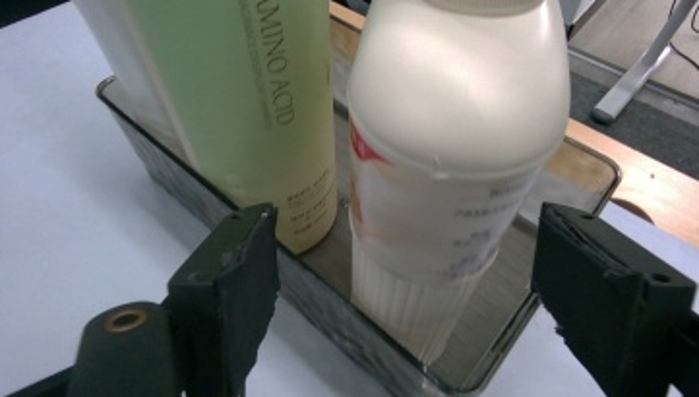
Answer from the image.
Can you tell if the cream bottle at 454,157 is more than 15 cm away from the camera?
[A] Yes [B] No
[B] No
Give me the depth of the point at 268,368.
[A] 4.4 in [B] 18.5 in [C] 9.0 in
[C] 9.0 in
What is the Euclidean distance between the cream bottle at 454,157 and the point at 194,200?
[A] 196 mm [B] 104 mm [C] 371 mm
[A] 196 mm
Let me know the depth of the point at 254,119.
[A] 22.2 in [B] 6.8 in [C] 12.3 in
[B] 6.8 in
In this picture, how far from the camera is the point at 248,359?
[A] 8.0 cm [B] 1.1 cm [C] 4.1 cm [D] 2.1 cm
[A] 8.0 cm
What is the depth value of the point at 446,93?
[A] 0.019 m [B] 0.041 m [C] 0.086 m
[C] 0.086 m
